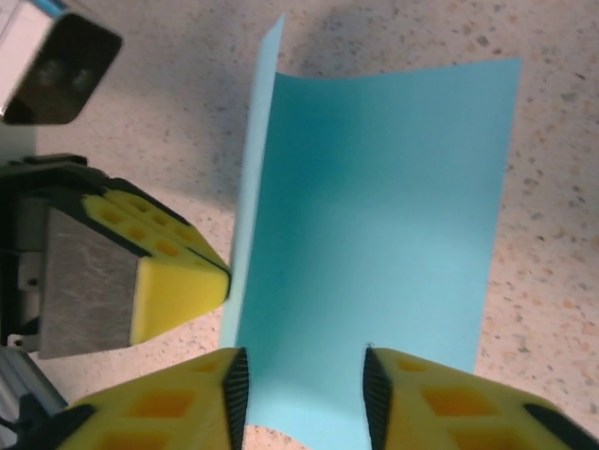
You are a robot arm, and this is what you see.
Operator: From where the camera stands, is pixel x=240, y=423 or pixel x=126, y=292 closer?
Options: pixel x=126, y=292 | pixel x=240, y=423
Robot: pixel x=240, y=423
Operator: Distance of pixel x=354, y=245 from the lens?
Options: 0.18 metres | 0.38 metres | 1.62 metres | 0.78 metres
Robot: 0.18 metres
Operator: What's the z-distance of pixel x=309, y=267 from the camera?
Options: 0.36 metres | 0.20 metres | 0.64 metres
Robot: 0.20 metres
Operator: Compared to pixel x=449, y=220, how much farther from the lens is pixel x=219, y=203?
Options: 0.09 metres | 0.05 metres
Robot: 0.09 metres
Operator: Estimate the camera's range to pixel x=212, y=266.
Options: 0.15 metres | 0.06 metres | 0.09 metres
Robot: 0.15 metres
